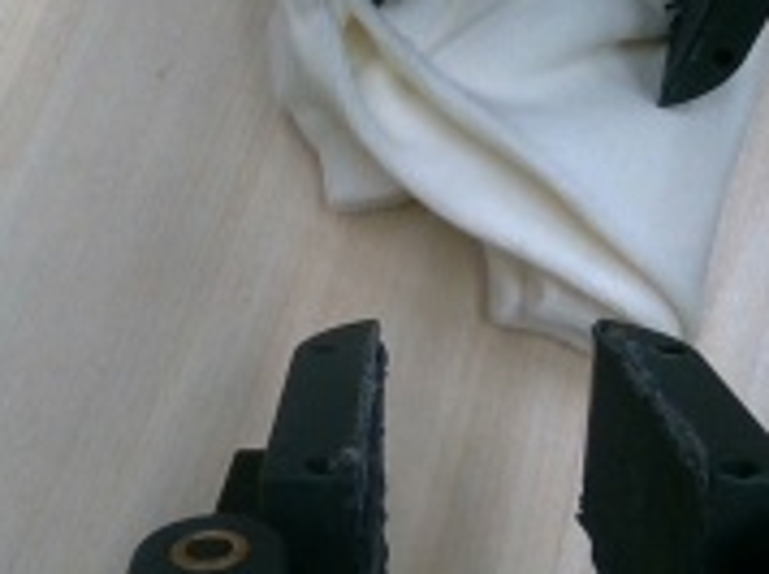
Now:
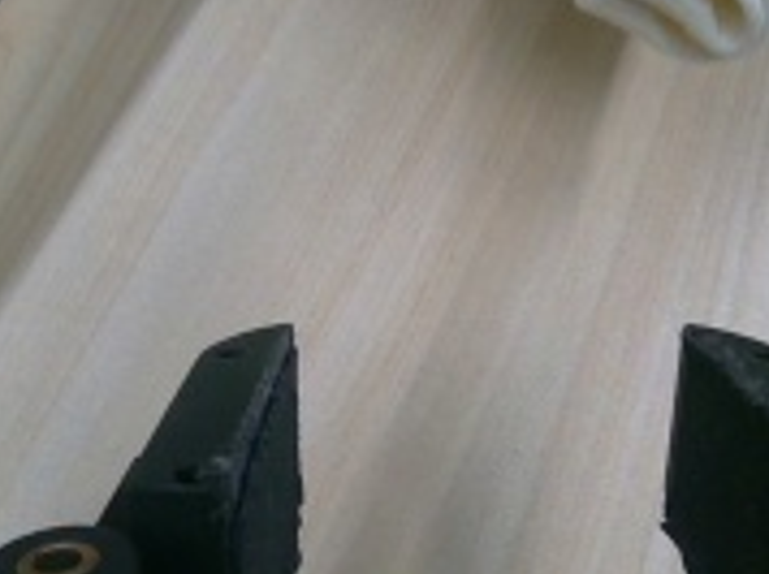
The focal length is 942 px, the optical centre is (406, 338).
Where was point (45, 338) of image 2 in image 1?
out of view
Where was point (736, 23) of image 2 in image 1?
moved
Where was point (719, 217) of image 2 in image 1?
hidden
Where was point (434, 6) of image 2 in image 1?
[250, 14]
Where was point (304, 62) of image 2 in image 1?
[99, 102]
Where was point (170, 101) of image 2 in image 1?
out of view
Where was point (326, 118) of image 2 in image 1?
[130, 169]
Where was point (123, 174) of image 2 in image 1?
out of view
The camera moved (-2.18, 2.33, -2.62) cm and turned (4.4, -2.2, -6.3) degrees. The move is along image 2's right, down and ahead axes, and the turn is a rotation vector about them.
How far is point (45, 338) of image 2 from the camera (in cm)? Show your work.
In image 1: out of view, so can't triangulate
Depth by eye ~ 16.8 cm
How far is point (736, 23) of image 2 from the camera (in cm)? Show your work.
In image 1: it moved, so can't triangulate
Depth by eye ~ 14.9 cm
